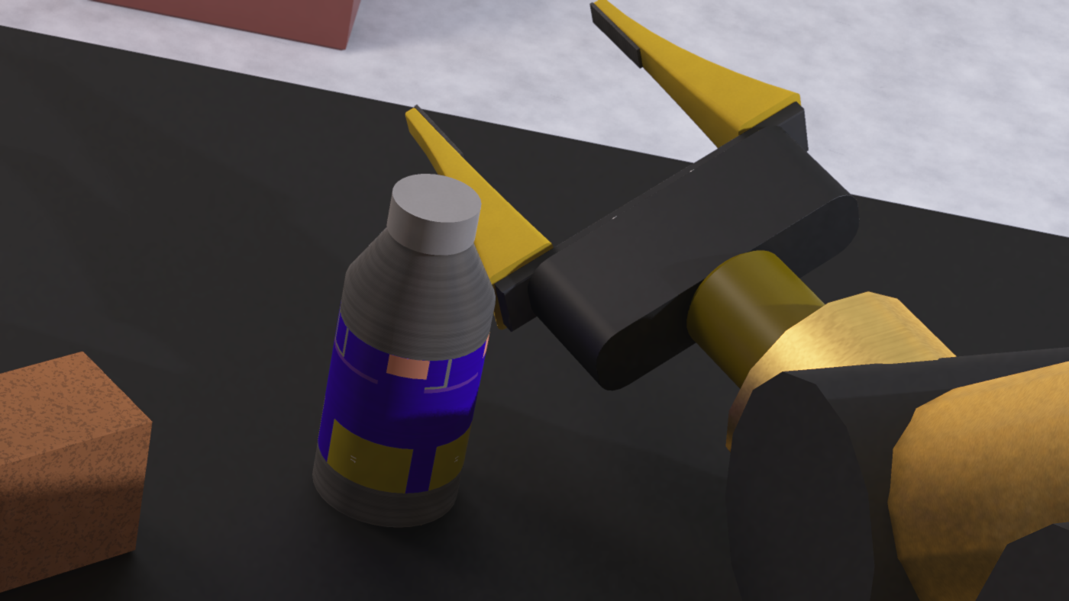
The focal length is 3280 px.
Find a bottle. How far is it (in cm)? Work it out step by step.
Pixel: (407, 361)
Endpoints: (378, 524), (440, 175)
Apparent size = sqrt((440 - 378)^2 + (524 - 175)^2) = 354 px
Physical size: about 12.6 cm
Depth = focal length * physical size / apparent size = 3280 * 12.6 / 354 = 116.7 cm
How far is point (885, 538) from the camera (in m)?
1.022
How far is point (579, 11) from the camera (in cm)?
288.7
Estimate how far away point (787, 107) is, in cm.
119.5
